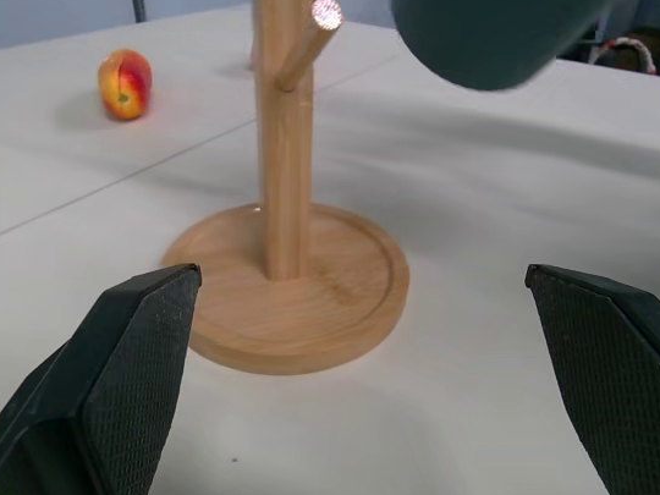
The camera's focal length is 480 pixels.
I need to know: is point (86, 363) over 40 millimeters from the camera? -> yes
the depth at point (324, 417)? [millimetres] -> ~189 millimeters
Which is the far one, point (249, 413) or point (135, 75)? -> point (135, 75)
Compute the depth of point (312, 274) in camera coordinates. [millimetres] -> ~248 millimeters
Calculate the distance from point (312, 274) to point (135, 75). [millimetres] -> ~279 millimeters
